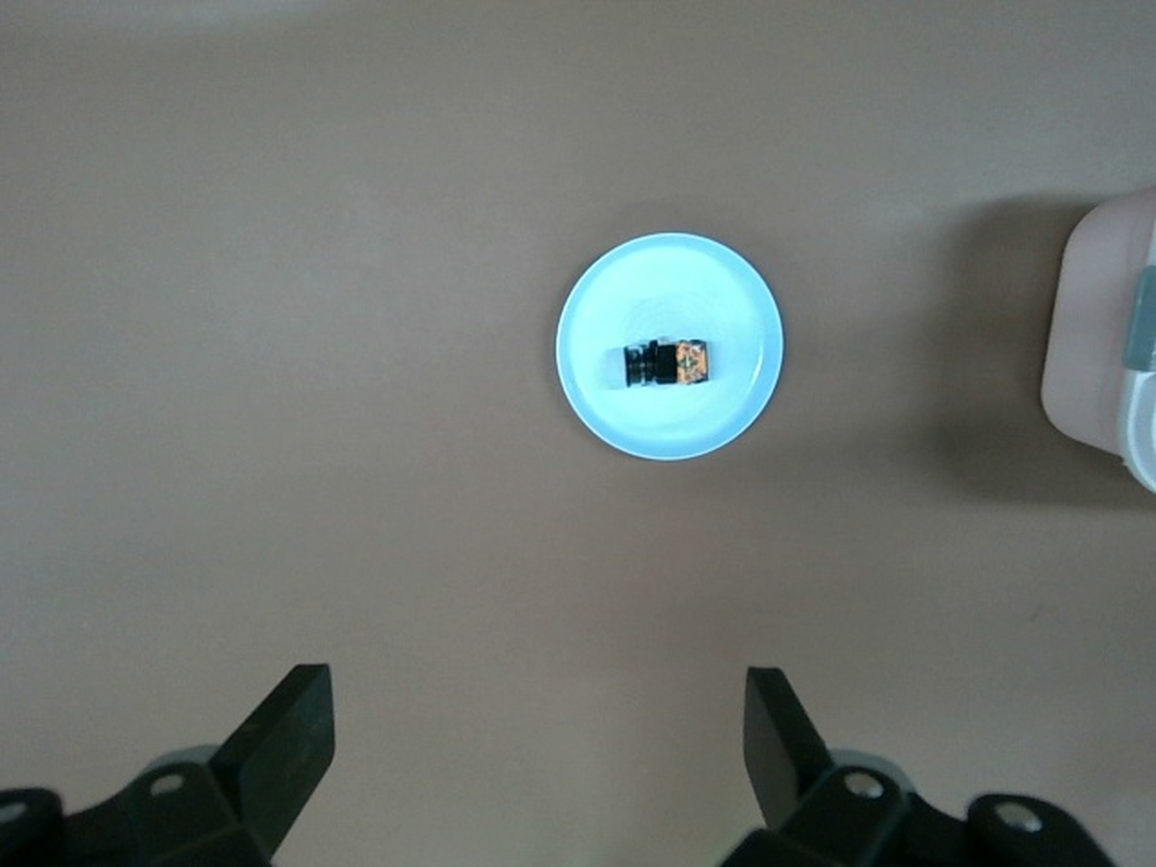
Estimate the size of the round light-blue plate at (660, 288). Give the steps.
Real span ≈ 18.6 cm
Edge pixels: (589, 426), (750, 265)
Span in the image = √((750 - 589)² + (426 - 265)²) = 228 px
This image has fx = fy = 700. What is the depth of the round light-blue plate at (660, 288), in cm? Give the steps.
Distance = focal length × real span / span in the image = 700 × 18.6 / 228 = 57.1 cm
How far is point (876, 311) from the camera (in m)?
0.584
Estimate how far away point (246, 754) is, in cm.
11.5
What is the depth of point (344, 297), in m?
0.597
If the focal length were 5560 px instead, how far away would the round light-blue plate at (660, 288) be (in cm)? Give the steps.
Distance = focal length × real span / span in the image = 5560 × 18.6 / 228 = 453.6 cm
